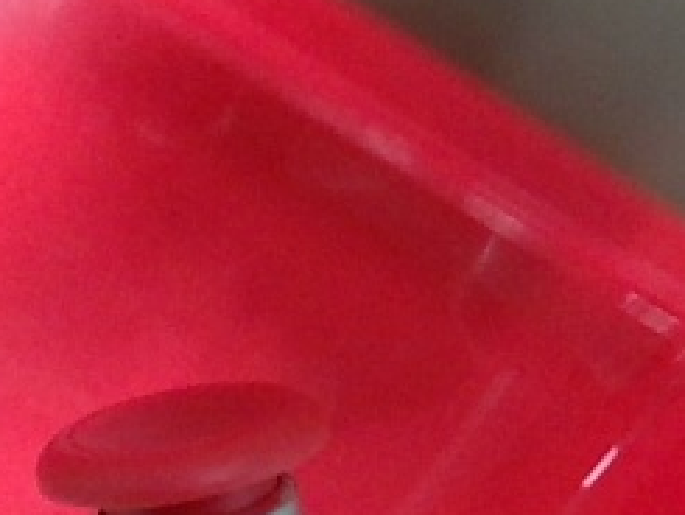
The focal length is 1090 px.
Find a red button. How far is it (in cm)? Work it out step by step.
Position in the image: (180, 454)
Endpoints: (37, 479), (326, 415)
Size in the image = sqrt((326 - 37)^2 + (479 - 415)^2) = 296 px
Real size: about 4.5 cm
Depth = focal length * real size / size in the image = 1090 * 4.5 / 296 = 16.6 cm
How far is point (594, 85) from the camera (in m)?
0.232
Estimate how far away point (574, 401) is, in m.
0.260
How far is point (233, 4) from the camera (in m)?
0.188
